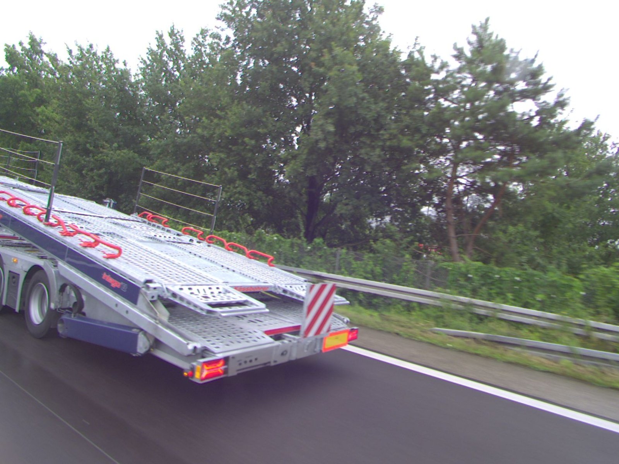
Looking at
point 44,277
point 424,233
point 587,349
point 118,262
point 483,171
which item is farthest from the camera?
point 424,233

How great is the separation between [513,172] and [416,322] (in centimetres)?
461

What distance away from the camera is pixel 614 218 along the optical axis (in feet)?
67.0

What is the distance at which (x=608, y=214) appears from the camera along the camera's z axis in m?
20.6

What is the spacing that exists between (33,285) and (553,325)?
8.83 metres

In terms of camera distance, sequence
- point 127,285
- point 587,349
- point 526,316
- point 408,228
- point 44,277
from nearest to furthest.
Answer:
point 127,285 → point 44,277 → point 587,349 → point 526,316 → point 408,228

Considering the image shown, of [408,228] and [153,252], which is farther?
[408,228]

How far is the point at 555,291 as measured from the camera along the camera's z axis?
8.23 metres

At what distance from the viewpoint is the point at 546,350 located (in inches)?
260

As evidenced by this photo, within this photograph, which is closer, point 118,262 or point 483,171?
point 118,262

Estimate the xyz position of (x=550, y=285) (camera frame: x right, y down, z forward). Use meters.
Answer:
(5.43, 1.15, 8.29)

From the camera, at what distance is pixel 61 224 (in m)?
4.98

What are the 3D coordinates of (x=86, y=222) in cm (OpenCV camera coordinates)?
(-313, -12, 557)

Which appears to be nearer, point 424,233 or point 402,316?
point 402,316

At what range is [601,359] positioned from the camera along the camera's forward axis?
6171mm

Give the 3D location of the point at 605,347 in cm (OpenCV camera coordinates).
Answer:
(537, 201, 660)

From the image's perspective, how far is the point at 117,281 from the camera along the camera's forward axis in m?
3.65

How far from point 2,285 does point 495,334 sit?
788cm

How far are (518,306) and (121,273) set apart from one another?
804 cm

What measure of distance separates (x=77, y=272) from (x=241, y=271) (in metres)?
1.72

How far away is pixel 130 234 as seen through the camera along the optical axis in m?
5.46

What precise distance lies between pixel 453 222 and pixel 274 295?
9.60 metres

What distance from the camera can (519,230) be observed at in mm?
15586
